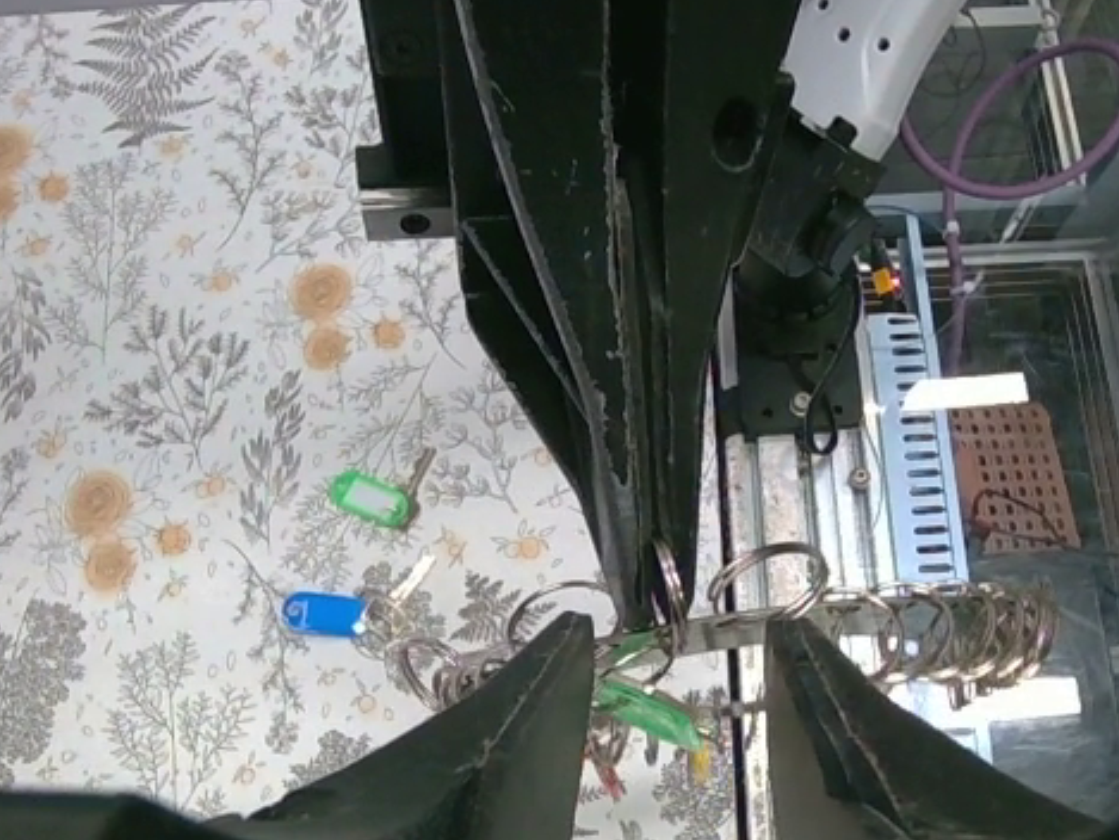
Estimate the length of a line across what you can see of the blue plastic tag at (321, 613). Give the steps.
Physical size ≈ 4.5 cm
Endpoints: (282, 610), (362, 618)
Apparent size = √((362 - 282)² + (618 - 610)²) = 80 px
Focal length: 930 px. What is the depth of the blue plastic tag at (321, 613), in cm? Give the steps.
Depth = focal length · physical size / apparent size = 930 · 4.5 / 80 = 52.3 cm
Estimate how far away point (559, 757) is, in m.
0.11
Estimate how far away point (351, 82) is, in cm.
63.0
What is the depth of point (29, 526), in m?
0.54
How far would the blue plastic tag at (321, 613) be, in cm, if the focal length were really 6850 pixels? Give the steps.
Depth = focal length · physical size / apparent size = 6850 · 4.5 / 80 = 385.3 cm
